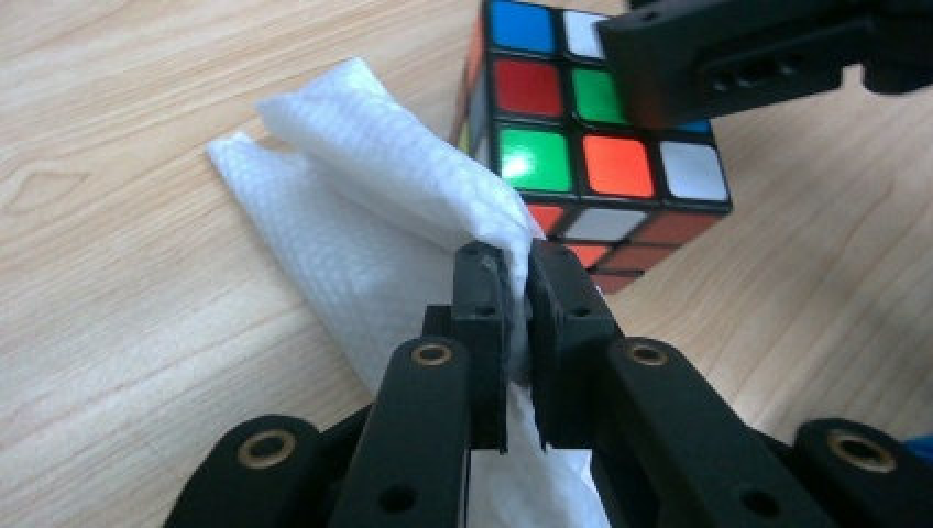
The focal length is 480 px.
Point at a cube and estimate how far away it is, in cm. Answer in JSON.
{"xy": [595, 155], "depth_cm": 10.2}
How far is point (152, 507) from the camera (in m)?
0.11
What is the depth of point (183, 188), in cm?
14.0
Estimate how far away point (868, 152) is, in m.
0.20
